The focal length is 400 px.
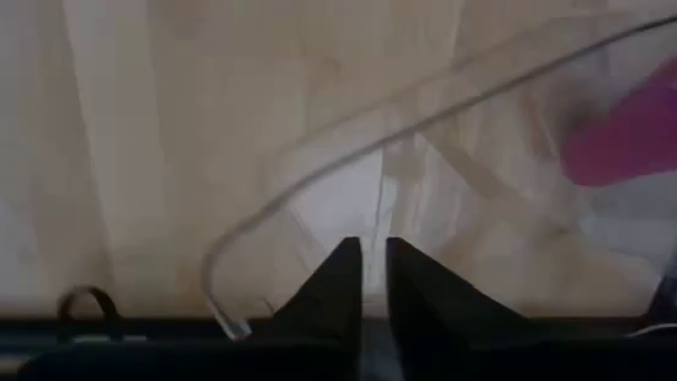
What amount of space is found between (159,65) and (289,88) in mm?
75

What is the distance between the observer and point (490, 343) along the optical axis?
0.173 feet

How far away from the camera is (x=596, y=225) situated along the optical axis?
30.4 cm

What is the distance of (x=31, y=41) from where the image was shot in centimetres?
21.6

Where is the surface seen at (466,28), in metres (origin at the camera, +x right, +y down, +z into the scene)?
(0.076, -0.096, 0.236)

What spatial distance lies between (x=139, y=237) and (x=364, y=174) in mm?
159

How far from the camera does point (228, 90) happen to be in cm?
23.7

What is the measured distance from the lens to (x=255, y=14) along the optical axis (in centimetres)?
22.2

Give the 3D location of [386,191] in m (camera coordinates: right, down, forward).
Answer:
(0.033, 0.001, 0.275)

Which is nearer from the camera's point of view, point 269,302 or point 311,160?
point 311,160

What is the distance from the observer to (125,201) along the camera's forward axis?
0.260 meters

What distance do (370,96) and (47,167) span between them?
206 mm

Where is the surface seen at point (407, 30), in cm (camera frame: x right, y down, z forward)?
(4.1, -9.4, 23.3)

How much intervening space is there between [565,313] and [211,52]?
342mm

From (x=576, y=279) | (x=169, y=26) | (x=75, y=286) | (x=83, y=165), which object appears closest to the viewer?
(x=169, y=26)

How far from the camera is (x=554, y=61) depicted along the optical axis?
0.248m

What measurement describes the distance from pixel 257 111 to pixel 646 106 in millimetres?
259

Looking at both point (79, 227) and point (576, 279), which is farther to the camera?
point (576, 279)

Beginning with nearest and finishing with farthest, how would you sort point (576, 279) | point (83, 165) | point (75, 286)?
point (83, 165) < point (75, 286) < point (576, 279)

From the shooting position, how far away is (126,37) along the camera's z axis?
0.220 meters

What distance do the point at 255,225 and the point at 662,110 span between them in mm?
289

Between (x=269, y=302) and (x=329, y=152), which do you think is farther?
(x=269, y=302)

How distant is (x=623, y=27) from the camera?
0.244 metres
